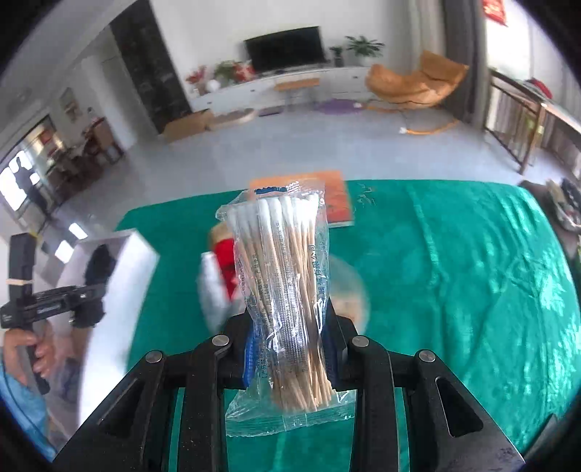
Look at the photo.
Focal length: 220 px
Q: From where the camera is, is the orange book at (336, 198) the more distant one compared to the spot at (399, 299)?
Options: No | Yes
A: Yes
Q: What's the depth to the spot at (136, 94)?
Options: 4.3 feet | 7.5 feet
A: 7.5 feet
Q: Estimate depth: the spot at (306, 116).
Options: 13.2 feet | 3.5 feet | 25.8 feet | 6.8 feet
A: 6.8 feet
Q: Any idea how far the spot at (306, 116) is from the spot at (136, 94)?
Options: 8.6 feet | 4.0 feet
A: 8.6 feet
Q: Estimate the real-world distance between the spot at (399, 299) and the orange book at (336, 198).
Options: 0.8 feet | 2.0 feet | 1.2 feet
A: 0.8 feet
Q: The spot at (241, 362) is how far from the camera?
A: 0.2 feet
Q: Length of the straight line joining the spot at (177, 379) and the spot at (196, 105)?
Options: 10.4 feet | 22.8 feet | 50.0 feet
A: 10.4 feet
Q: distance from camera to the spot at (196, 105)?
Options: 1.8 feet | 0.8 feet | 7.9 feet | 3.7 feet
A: 7.9 feet
